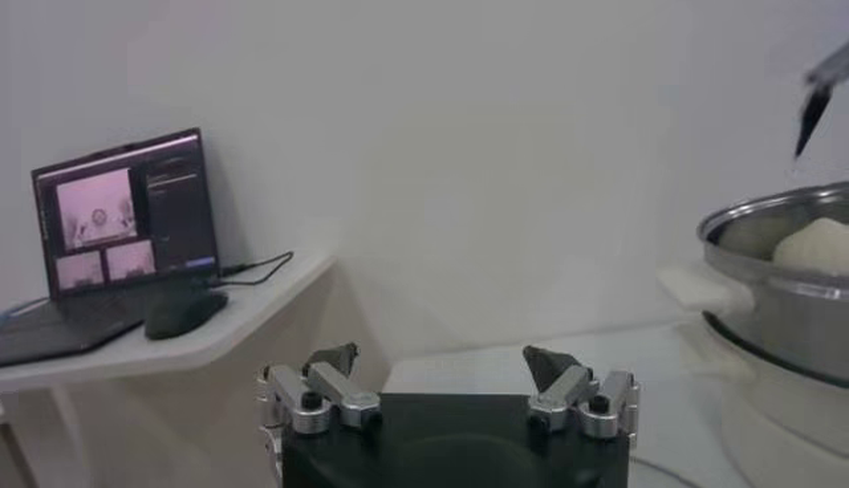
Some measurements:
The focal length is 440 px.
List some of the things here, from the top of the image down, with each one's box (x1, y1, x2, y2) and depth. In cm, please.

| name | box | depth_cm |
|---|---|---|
| black laptop | [0, 129, 219, 365] | 75.3 |
| white electric steamer pot | [658, 183, 849, 488] | 30.1 |
| metal steamer basket | [698, 183, 849, 387] | 28.5 |
| black computer mouse | [145, 290, 228, 339] | 47.9 |

